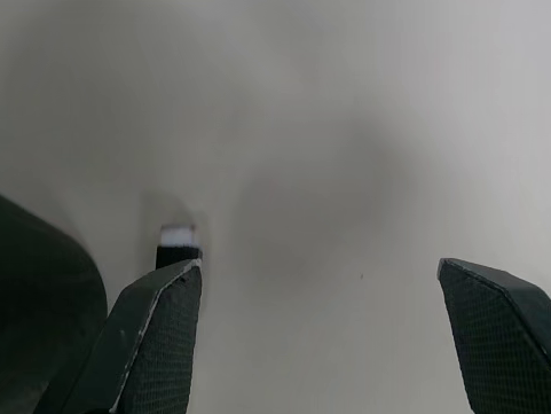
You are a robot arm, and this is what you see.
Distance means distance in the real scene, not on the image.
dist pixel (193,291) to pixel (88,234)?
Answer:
6.0 centimetres
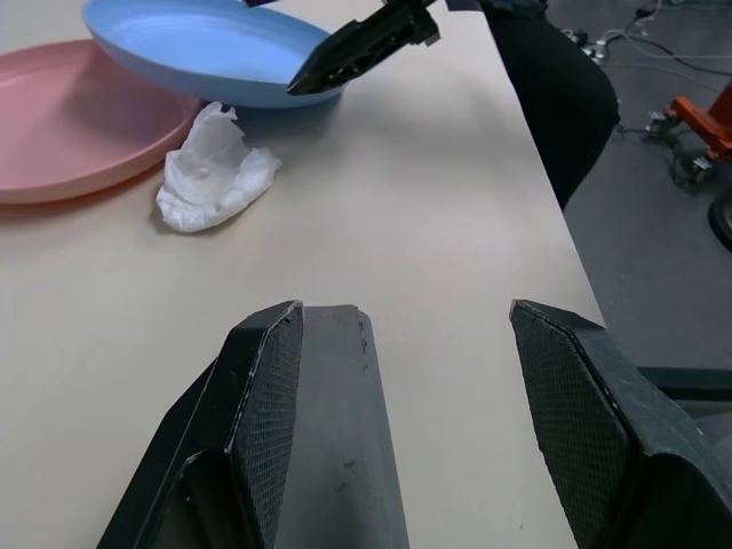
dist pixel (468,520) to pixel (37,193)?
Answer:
27.1 centimetres
